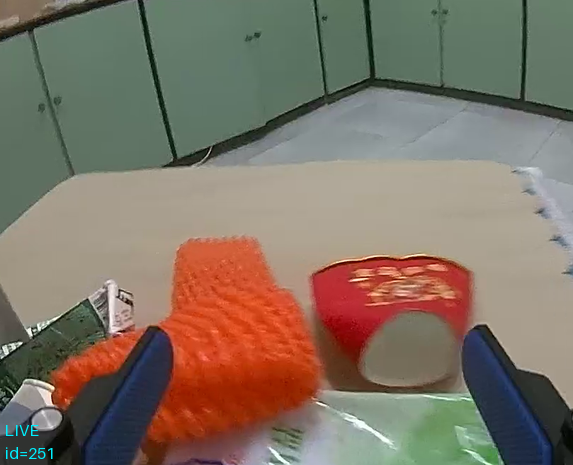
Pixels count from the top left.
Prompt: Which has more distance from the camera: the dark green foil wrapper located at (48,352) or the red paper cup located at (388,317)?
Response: dark green foil wrapper

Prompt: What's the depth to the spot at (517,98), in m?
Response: 1.86

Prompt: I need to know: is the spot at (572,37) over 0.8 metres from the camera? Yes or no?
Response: yes

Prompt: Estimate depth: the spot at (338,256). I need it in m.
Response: 0.30

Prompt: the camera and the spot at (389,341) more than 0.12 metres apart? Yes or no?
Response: yes

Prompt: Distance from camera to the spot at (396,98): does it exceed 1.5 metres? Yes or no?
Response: yes

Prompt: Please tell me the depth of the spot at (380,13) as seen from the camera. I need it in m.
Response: 2.17

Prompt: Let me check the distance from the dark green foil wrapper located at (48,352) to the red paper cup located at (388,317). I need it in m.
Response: 0.18

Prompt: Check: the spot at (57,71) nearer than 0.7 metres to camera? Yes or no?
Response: no

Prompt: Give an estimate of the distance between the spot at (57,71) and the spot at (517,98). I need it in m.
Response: 2.02

